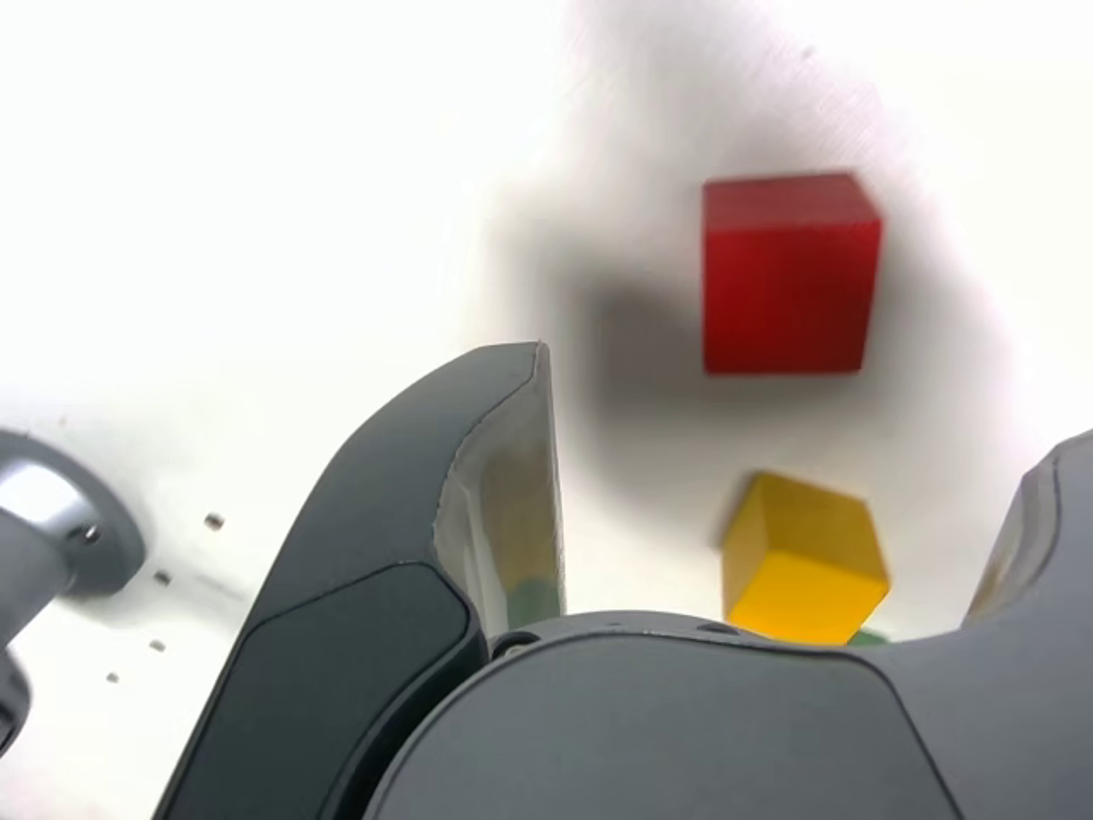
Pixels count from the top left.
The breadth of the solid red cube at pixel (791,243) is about 3.8 centimeters.
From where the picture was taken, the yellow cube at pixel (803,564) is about 20.7 centimeters away.
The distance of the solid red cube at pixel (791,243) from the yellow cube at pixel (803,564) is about 10.5 centimeters.
